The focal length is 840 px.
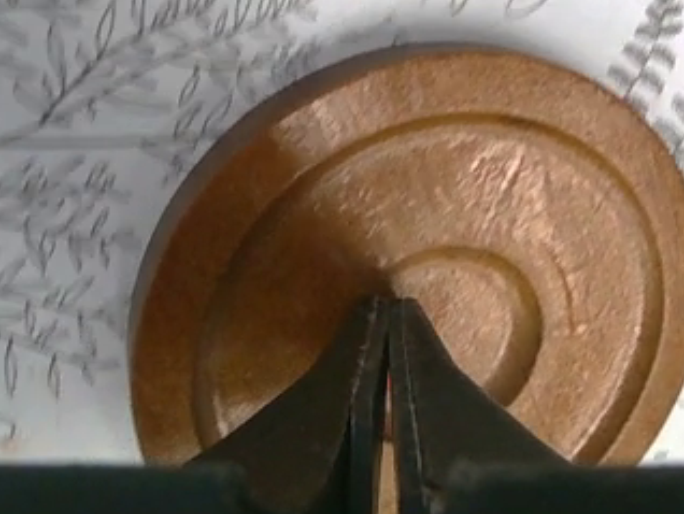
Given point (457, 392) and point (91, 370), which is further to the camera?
point (91, 370)

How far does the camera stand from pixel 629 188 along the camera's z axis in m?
0.148

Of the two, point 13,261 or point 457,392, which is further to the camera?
point 13,261

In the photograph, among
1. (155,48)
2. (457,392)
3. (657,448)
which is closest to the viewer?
(457,392)

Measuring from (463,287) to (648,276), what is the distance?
3.8 centimetres

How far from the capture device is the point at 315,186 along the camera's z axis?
0.134 m

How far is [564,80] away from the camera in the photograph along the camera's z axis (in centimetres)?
13.7

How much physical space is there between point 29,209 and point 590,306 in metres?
0.099

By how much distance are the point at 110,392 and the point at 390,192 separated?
0.192 ft

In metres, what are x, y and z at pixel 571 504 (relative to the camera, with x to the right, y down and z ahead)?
(0.009, 0.010, 0.034)

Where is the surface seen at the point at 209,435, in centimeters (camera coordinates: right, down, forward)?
(-2.2, 3.0, 14.7)

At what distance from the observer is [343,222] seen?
0.455 feet

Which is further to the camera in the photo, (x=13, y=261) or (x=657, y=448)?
(x=657, y=448)

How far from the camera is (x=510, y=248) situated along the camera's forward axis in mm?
148

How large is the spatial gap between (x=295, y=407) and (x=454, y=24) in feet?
0.244

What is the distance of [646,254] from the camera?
15.5cm

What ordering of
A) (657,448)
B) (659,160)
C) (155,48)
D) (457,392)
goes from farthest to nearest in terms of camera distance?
(657,448) → (659,160) → (155,48) → (457,392)

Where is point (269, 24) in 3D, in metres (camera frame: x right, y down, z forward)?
(-0.011, -0.037, 0.131)

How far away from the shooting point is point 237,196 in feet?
0.431

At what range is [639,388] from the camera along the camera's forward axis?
0.166 meters

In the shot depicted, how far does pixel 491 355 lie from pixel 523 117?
46mm

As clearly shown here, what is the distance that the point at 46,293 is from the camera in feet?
0.451

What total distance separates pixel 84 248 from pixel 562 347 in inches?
3.45
